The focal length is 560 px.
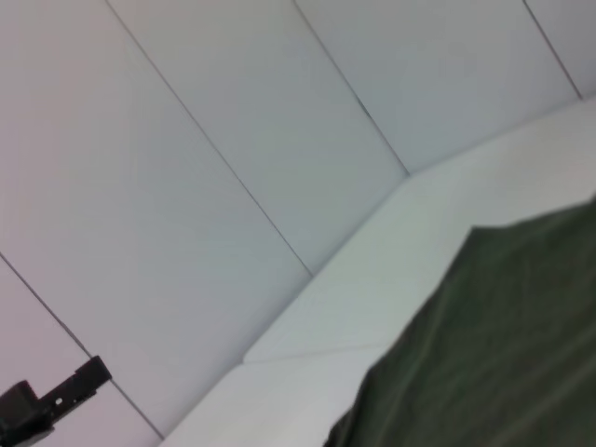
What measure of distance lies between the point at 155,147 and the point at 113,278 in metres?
0.235

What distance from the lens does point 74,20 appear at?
0.916m

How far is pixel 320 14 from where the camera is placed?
1.177 meters

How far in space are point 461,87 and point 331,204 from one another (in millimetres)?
339

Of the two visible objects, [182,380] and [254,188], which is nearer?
[182,380]

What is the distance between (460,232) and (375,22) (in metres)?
0.530

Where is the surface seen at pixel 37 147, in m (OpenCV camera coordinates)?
(-0.397, -0.119, 0.852)

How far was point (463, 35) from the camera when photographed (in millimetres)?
1027

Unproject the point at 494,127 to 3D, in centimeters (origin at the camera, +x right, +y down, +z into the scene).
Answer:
(36.9, -19.2, 109.4)

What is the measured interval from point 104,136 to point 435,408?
2.258ft

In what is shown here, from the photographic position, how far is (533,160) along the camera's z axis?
0.856 m

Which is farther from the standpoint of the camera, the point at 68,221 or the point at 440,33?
the point at 440,33

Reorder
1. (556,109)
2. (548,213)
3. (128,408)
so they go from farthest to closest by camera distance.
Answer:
(556,109) > (128,408) > (548,213)

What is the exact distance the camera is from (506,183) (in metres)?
0.841

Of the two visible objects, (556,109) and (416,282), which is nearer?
(416,282)

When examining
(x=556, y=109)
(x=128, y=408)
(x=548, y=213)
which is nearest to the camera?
(x=548, y=213)

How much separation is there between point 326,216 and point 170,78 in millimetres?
400

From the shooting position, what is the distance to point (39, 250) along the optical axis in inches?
32.63

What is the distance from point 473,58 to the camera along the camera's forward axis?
1.040 metres

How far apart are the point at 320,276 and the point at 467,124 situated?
0.424 meters

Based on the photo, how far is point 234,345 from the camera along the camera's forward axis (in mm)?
980

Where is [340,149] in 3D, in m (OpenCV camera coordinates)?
(0.079, -0.166, 1.208)

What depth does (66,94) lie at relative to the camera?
35.06 inches
